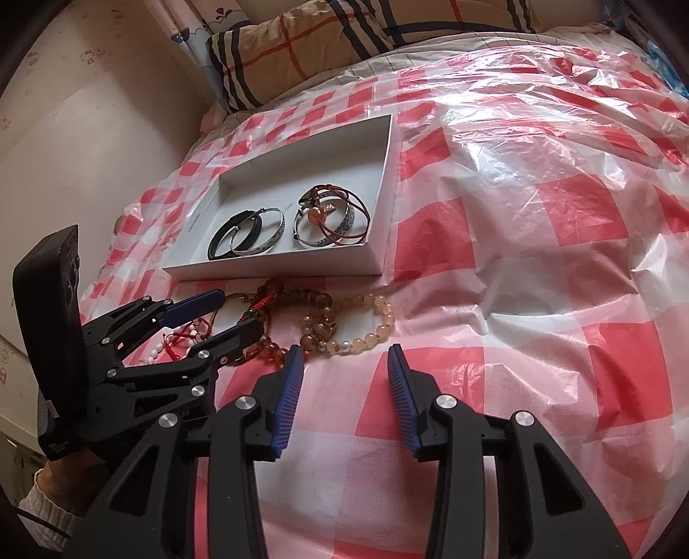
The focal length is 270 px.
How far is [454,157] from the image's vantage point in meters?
0.185

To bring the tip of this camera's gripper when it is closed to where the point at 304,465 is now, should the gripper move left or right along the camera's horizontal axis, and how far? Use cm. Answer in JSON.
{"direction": "left", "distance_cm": 2.2}

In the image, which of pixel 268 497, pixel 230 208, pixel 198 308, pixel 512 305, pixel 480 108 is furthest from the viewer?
pixel 230 208

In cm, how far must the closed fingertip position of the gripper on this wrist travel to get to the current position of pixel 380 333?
3.7

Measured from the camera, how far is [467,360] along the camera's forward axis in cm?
11.8

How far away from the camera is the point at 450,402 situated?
0.247 ft

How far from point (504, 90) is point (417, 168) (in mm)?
207

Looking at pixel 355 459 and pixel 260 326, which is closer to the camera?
pixel 355 459

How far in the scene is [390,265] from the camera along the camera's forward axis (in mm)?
184

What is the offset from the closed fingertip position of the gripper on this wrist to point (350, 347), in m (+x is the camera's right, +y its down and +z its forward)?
(0.002, 0.000, 0.033)

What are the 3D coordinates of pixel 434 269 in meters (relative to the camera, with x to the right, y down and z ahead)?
(0.057, -0.013, 0.163)

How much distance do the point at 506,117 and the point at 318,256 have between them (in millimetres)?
229

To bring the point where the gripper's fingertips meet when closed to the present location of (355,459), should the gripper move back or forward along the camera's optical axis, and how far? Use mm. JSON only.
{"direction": "back", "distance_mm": 25}

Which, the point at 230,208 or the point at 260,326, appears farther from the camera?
the point at 230,208

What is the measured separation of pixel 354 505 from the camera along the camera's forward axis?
0.289 ft

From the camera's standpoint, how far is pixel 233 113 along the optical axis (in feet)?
2.611

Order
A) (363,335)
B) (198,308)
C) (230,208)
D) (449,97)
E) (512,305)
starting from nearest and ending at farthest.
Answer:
(512,305)
(363,335)
(198,308)
(449,97)
(230,208)

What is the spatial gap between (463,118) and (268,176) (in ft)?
0.865

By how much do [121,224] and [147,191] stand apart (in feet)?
0.439

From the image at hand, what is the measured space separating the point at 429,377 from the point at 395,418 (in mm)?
34

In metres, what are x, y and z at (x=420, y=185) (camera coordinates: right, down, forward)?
(0.061, -0.085, 0.201)

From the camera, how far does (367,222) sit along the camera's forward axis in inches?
8.23

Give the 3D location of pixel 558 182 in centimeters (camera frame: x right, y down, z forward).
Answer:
(14.4, -7.2, 12.6)

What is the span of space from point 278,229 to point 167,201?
1.931ft

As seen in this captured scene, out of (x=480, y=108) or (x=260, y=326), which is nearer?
(x=260, y=326)

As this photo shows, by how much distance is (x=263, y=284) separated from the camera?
22.6 centimetres

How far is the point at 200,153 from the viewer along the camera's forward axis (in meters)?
0.688
